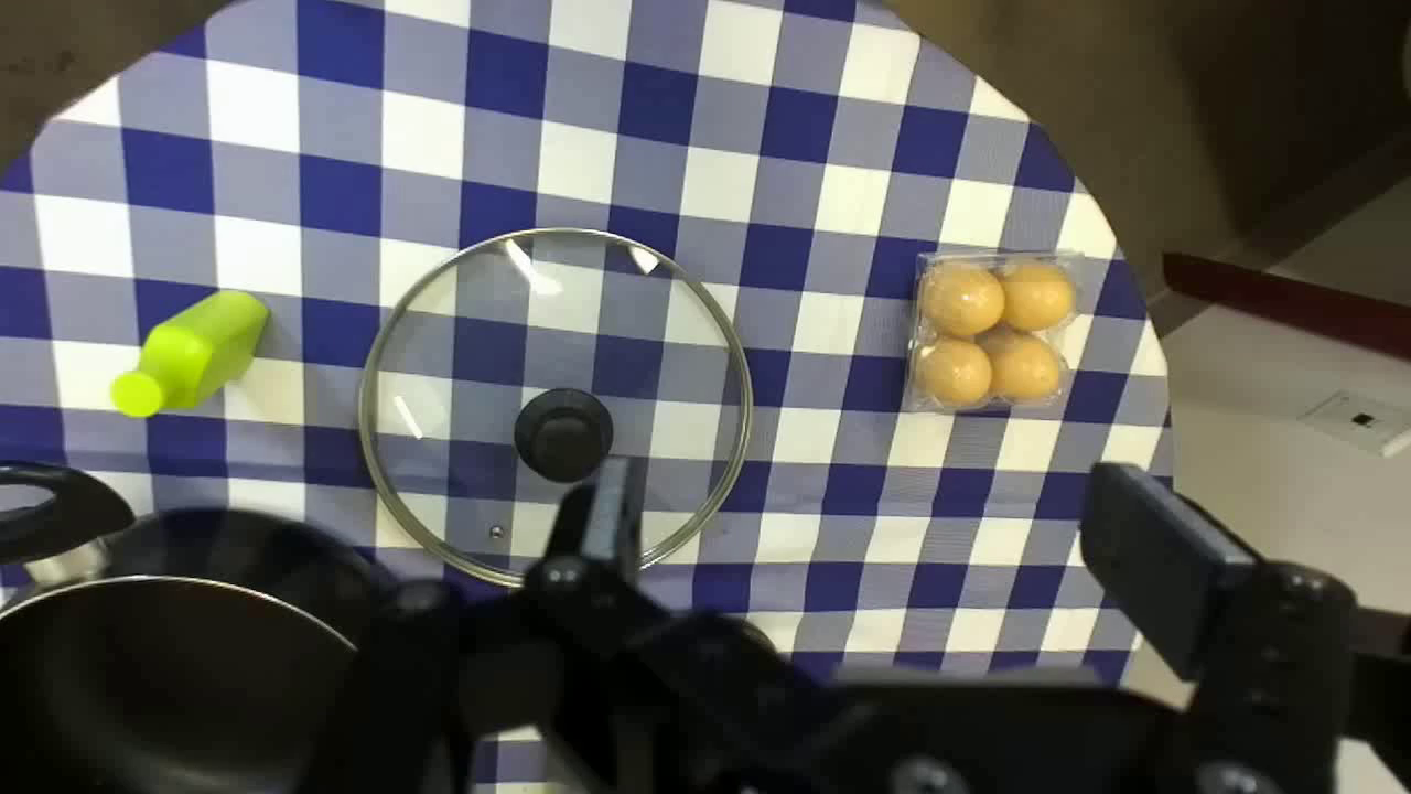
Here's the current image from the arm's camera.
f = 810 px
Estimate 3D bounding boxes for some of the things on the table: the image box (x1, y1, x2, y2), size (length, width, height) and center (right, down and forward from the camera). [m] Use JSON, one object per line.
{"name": "green plastic bottle", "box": [110, 290, 269, 418], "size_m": [0.036, 0.032, 0.120], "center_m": [-0.259, -0.026, 0.419]}
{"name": "clear plastic egg carton", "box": [903, 251, 1080, 412], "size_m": [0.097, 0.097, 0.065], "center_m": [0.175, -0.044, 0.515]}

